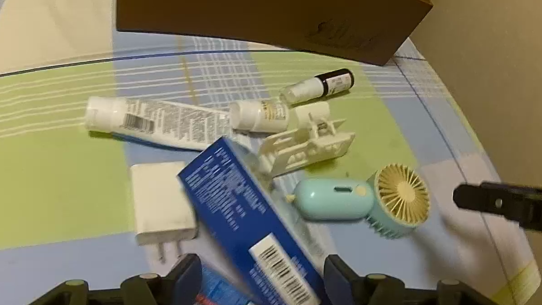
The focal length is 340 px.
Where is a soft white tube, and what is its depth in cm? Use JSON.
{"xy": [157, 122], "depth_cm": 25.9}
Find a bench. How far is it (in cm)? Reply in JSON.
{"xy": [46, 181], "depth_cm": 22.2}
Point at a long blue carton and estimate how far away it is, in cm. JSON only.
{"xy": [254, 226], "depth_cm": 18.4}
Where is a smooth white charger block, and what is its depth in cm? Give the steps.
Position in the image: (161, 204)
Opposite edges: (161, 163), (167, 243)
Apparent size = sqrt((167 - 161)^2 + (243 - 163)^2) = 80 px
True size ≈ 5.6 cm
Distance from the camera = focal length * true size / apparent size = 340 * 5.6 / 80 = 23.8 cm
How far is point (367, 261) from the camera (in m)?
0.276
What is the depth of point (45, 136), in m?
0.237
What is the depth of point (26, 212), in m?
0.205
